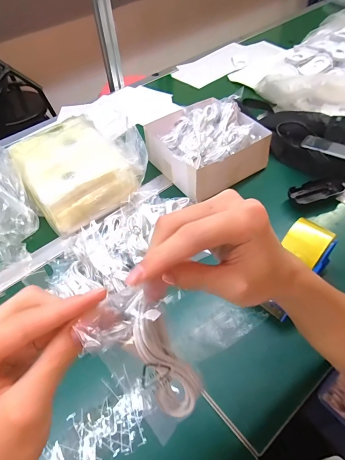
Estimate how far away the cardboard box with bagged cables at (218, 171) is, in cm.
68.2
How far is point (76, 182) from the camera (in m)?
0.587
